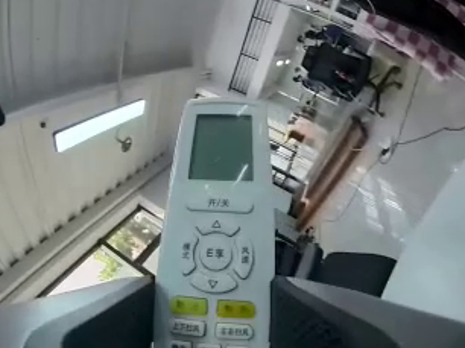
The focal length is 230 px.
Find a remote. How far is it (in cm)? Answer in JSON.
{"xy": [211, 321], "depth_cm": 8.3}
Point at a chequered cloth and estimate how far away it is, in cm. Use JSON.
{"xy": [411, 43], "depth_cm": 95.8}
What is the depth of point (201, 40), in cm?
365.1
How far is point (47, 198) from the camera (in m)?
2.325
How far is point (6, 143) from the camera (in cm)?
162.6
